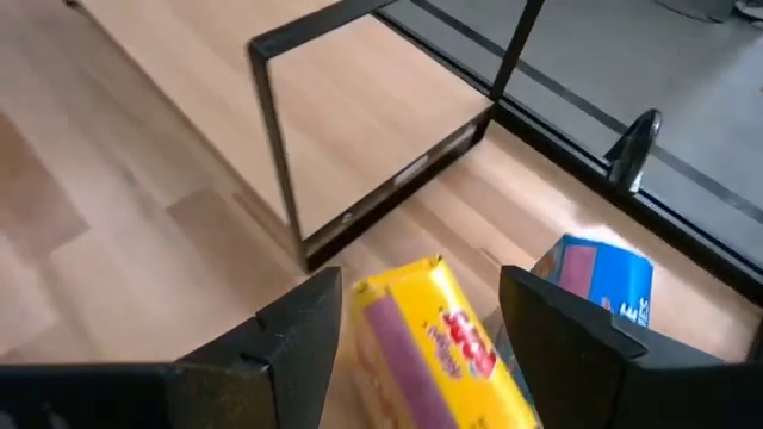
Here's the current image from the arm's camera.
Where is the yellow cereal box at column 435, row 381 left-right relative to the gripper fingers, and how far?
Answer: 0.4 cm right.
Compute the depth of the yellow cereal box in camera coordinates.
a. 19.8 cm
b. 11.8 cm
Answer: b. 11.8 cm
